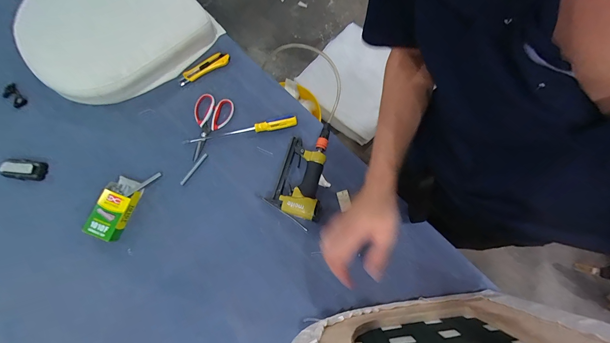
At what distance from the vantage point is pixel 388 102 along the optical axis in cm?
43.6

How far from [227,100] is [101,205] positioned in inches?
16.34

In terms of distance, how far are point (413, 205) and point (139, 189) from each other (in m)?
0.66

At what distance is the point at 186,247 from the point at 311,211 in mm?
335

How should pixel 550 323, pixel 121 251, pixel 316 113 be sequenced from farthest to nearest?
1. pixel 316 113
2. pixel 121 251
3. pixel 550 323

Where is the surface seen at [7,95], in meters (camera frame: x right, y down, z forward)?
(-0.873, -0.223, 0.789)

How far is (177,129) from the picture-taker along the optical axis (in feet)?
2.52

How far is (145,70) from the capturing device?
0.75m

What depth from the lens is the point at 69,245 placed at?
2.336 ft

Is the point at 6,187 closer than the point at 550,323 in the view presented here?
No

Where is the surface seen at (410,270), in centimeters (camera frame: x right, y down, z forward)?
(25.7, 24.1, 65.2)

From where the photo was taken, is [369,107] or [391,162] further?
[369,107]

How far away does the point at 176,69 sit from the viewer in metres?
0.85

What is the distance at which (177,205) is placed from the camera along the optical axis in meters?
0.70

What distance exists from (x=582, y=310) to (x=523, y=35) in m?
1.86

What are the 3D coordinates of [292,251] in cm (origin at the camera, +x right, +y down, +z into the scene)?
(-3.0, 19.9, 67.3)

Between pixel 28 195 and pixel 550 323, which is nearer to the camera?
pixel 550 323

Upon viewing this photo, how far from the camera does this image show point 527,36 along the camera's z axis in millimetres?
179

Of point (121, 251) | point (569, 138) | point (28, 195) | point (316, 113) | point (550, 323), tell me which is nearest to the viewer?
point (569, 138)

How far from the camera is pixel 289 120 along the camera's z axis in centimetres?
72.6

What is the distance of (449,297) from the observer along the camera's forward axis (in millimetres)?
606

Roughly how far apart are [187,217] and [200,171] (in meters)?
0.12

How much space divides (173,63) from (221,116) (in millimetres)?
251
